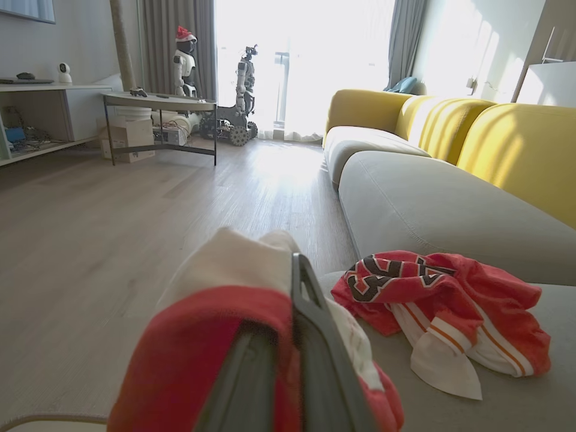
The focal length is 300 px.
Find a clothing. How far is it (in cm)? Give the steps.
Pixel: (437, 296)
Edges: (423, 380), (465, 258)
Size in pixels = √((465 − 423)² + (380 − 258)²) = 129 px
Actual size ≈ 13.2 cm
Distance from the camera = focal length × actual size ÷ size in pixels = 300 × 13.2 ÷ 129 = 30.7 cm
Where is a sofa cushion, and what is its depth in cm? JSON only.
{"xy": [423, 209], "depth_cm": 81.2}
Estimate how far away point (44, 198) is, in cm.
154.9
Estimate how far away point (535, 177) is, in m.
1.039
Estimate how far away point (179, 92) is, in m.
3.209
